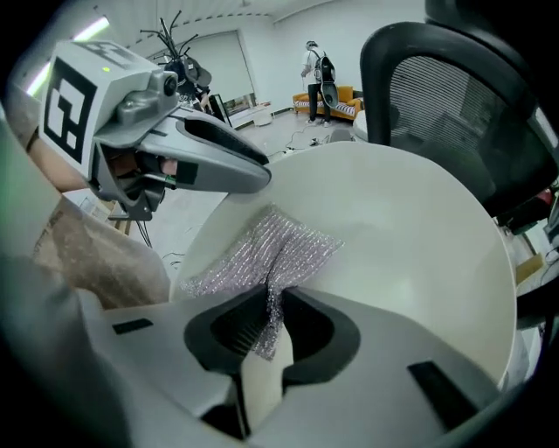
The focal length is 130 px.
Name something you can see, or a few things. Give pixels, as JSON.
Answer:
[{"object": "scrubber", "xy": [263, 255]}]

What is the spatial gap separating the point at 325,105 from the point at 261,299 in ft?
10.659

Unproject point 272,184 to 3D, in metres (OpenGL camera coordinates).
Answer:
(-0.006, 0.039, -0.134)

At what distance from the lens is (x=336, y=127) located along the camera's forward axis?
6.965 ft

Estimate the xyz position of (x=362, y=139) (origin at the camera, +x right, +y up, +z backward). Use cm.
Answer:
(134.9, 130.0, -168.9)

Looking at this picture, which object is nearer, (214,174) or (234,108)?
(214,174)

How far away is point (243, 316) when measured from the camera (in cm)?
7.3

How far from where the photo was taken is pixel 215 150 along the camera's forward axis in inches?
3.30

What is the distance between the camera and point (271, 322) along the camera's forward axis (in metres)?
0.100

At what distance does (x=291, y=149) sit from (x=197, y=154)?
2199mm

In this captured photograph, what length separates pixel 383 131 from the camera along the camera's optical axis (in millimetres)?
143

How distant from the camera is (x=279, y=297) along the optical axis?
10.2 cm

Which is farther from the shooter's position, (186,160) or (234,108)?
(234,108)

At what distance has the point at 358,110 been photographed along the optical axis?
67.54 inches

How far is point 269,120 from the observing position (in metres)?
2.755

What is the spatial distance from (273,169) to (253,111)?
11.870ft

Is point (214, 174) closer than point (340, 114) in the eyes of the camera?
Yes

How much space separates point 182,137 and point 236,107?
3.959 meters
